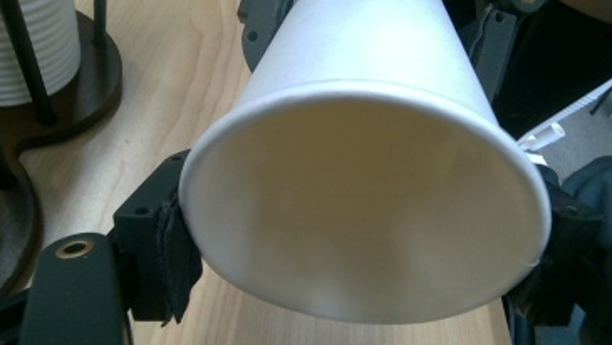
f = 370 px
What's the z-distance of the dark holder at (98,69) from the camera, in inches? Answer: That's 8.2 inches.
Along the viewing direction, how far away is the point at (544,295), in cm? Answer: The point at (544,295) sits about 7.4 centimeters away.
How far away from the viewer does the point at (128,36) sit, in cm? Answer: I'd say 24.4 centimeters.
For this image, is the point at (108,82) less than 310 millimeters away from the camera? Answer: yes
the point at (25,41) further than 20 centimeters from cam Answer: no
